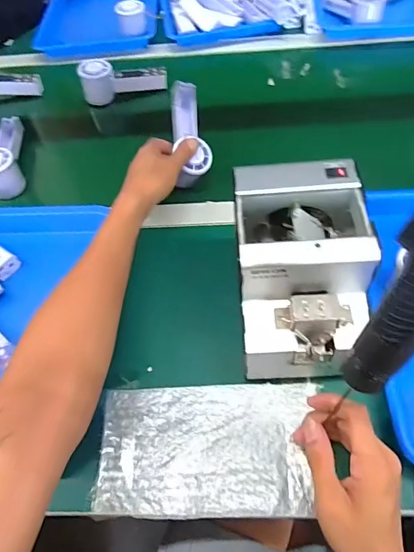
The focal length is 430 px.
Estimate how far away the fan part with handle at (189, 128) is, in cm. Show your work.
Endpoints: (182, 81), (190, 187)
Real size ~ 15.7 cm
Apparent size = sqrt((190 - 182)**2 + (187 - 81)**2) = 106 px
Depth = focal length * real size / apparent size = 430 * 15.7 / 106 = 63.7 cm
